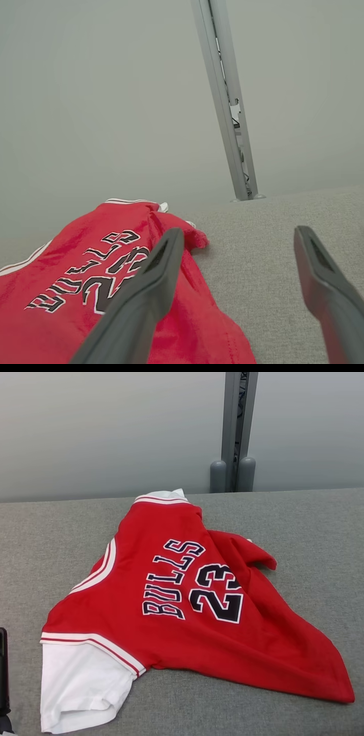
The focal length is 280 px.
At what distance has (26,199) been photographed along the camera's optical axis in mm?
923

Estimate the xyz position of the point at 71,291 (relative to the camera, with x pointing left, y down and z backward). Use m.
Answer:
(0.125, 0.125, -0.330)

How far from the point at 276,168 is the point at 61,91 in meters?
0.574

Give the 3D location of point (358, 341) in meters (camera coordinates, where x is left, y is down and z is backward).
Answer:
(-0.040, 0.037, -0.054)

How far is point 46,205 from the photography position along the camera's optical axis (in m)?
0.912

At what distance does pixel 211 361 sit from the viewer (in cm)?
17.4

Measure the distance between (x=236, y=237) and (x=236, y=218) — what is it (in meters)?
0.058

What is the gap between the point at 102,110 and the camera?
76.0 cm

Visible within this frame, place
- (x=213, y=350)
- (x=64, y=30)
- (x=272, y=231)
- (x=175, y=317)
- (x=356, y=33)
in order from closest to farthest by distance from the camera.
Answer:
1. (x=213, y=350)
2. (x=175, y=317)
3. (x=272, y=231)
4. (x=356, y=33)
5. (x=64, y=30)

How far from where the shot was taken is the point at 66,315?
27.6 centimetres

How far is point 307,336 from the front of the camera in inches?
7.36

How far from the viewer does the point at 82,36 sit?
0.707m

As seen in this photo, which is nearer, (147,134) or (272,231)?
(272,231)

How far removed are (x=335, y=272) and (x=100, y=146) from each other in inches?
30.59

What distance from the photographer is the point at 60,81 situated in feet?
2.494

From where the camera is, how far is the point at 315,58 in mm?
593

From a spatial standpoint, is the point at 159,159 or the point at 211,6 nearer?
the point at 211,6

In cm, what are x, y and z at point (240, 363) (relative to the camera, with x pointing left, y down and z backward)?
(-3.8, 12.1, -16.9)

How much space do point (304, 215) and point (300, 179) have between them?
38.2 cm

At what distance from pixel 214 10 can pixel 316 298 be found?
2.253 ft

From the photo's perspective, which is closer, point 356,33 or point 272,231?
point 272,231

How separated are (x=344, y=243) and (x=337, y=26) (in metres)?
0.515

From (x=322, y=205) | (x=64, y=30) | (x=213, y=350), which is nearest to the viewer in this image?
(x=213, y=350)
